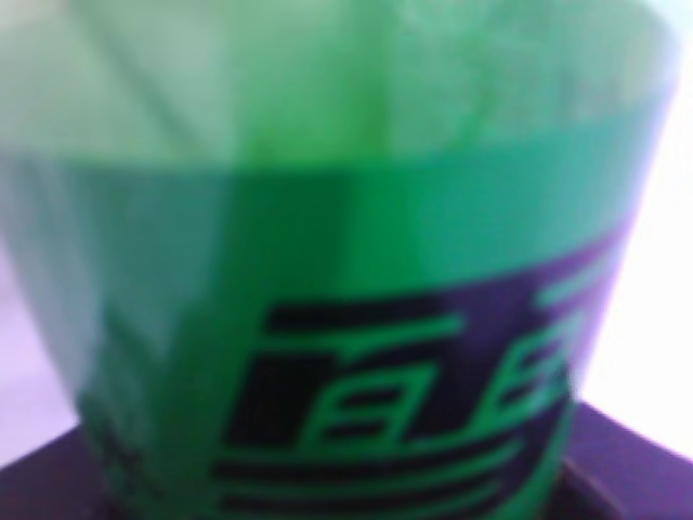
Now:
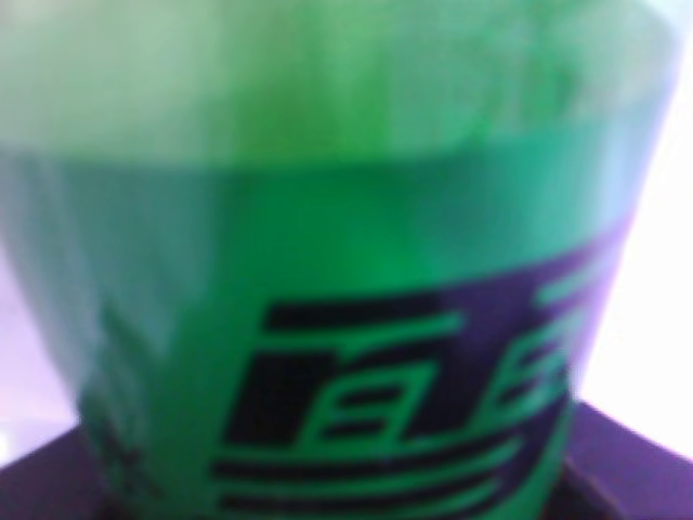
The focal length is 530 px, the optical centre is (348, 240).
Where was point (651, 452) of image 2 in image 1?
on the gripper
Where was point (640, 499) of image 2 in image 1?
on the gripper
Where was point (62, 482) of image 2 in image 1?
on the gripper
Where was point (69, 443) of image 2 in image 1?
on the gripper
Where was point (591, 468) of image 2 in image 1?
on the gripper
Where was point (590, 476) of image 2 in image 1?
on the gripper
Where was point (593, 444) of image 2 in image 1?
on the gripper
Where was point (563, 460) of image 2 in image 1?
on the gripper
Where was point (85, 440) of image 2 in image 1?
on the gripper
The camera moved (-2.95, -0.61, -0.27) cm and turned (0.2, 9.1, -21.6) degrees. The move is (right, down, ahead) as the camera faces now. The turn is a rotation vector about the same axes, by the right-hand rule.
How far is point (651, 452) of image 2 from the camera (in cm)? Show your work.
Same point in image 1: it moves with the camera, so can't triangulate
Estimated depth ≈ 6.6 cm
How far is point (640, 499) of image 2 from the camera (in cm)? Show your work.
Same point in image 1: it moves with the camera, so can't triangulate
Estimated depth ≈ 5.6 cm
